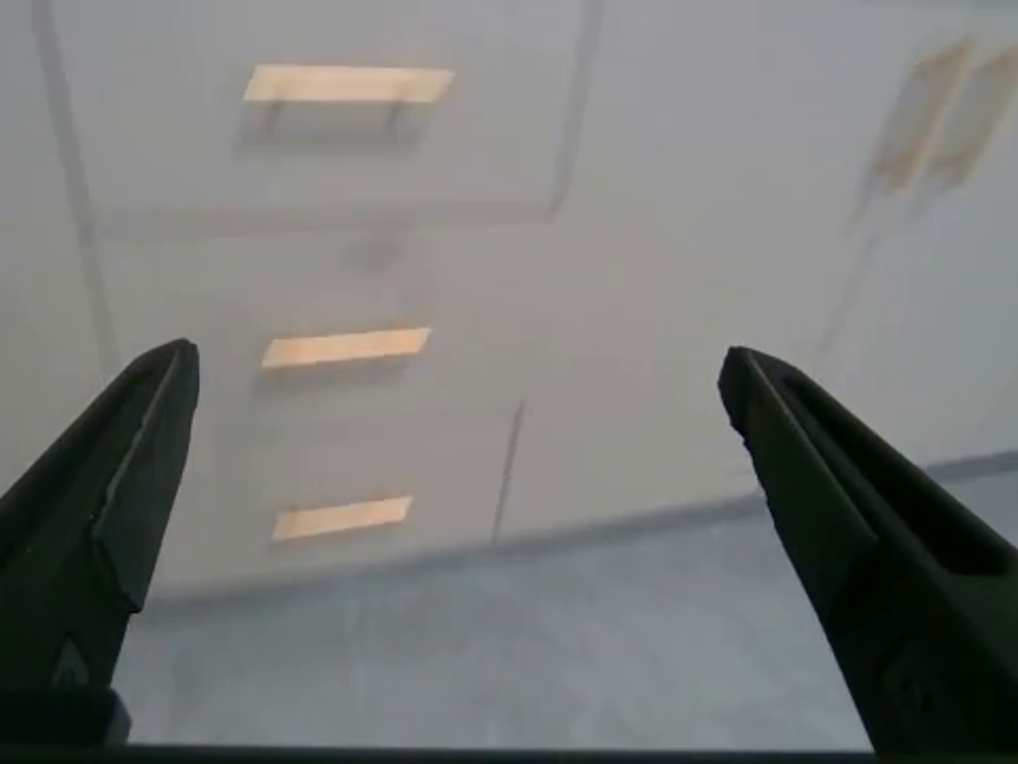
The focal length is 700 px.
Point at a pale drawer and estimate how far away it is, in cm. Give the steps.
Pixel: (202, 155)
Edges: (75, 114), (567, 114)
Apparent size = 567 - 75 = 492 px
True size ≈ 37.3 cm
Distance = focal length * true size / apparent size = 700 * 37.3 / 492 = 53.1 cm
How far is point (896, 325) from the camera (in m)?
0.873
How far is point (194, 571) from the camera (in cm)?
71.8
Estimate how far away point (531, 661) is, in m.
0.843
